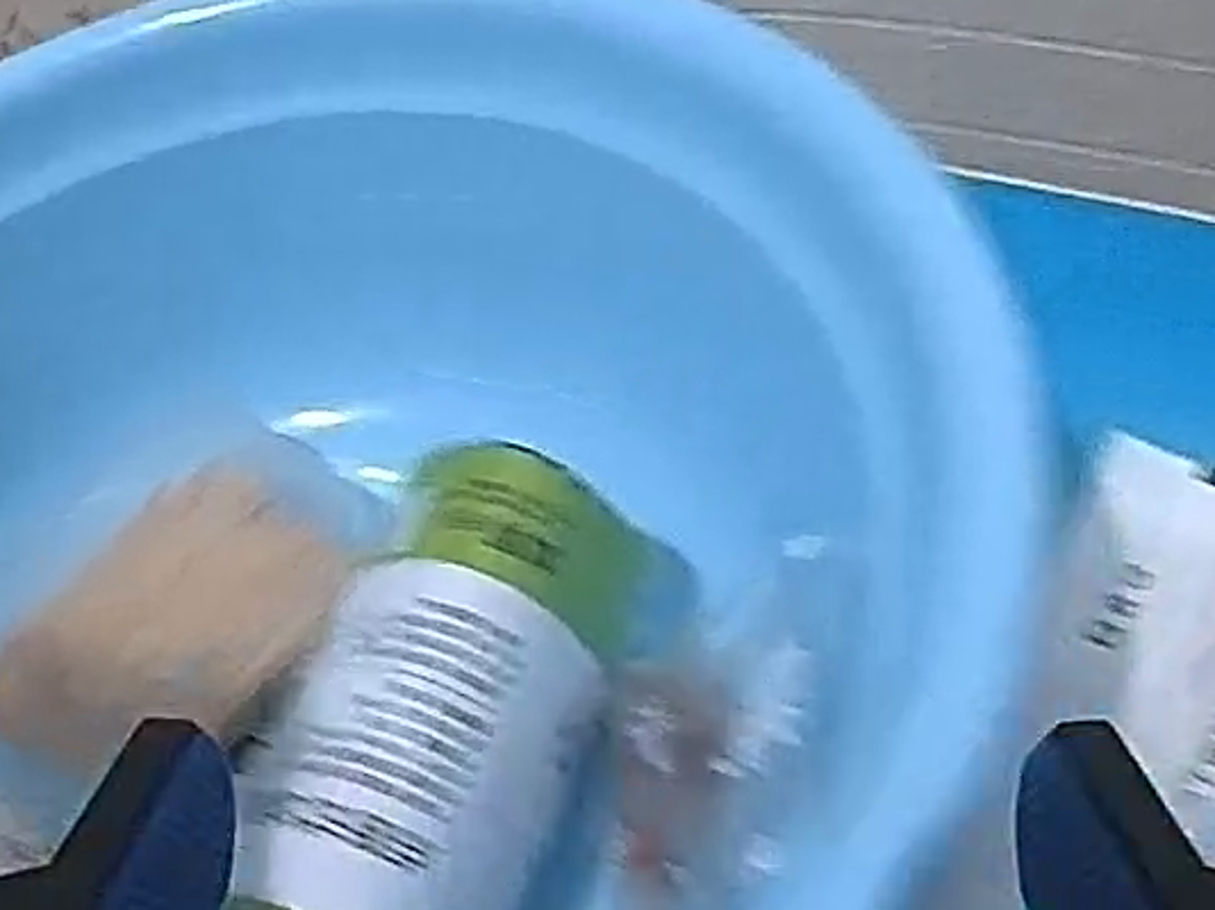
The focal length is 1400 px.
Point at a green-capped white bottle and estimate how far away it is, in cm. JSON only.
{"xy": [424, 745], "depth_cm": 20.4}
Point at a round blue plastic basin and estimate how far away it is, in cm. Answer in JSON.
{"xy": [802, 267], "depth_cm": 22.6}
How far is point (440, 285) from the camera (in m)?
0.291
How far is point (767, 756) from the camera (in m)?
0.200
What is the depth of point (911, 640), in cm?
16.0
